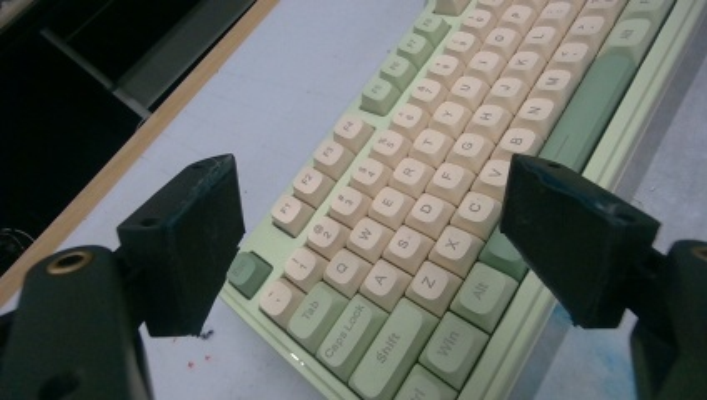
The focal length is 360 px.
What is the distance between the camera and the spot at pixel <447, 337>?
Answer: 13.4 centimeters
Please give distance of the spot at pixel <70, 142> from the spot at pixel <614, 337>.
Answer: 176.9 centimeters
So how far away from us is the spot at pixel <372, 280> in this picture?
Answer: 15.6 centimeters
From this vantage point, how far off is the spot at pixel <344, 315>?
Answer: 15.4 centimeters
